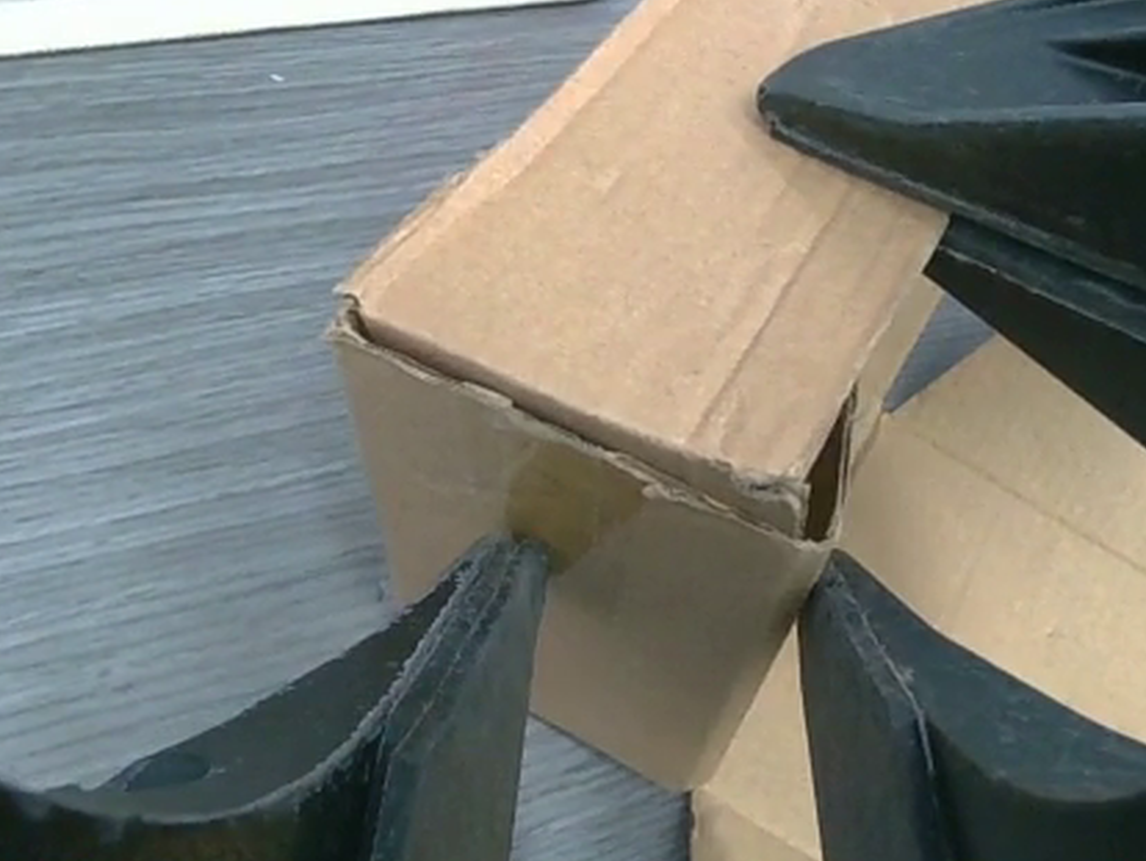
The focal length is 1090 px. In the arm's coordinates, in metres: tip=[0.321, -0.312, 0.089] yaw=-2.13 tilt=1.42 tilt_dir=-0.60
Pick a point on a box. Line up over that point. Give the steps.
Box: pixel (626, 341)
Where the gripper would land: (664, 576)
Offset right in the picture ~ -0.013 m
Offset up in the picture ~ 0.011 m
Picture right, in the arm's axes = (cos(yaw), sin(yaw)) = (cos(-2.13), sin(-2.13)) = (-0.531, -0.848)
Picture up, in the arm's axes = (-sin(yaw), cos(yaw)) = (0.848, -0.531)
Move = offset right * picture right + offset up * picture up = -0.013 * (-0.531, -0.848) + 0.011 * (0.848, -0.531) = (0.016, 0.005) m
New position = tip + move = (0.321, -0.312) + (0.016, 0.005) = (0.337, -0.307) m
Length of the move = sqrt(0.016**2 + 0.005**2) = 0.017 m
Lined up before the move (within 0.02 m)? 0.017 < 0.02, so yes
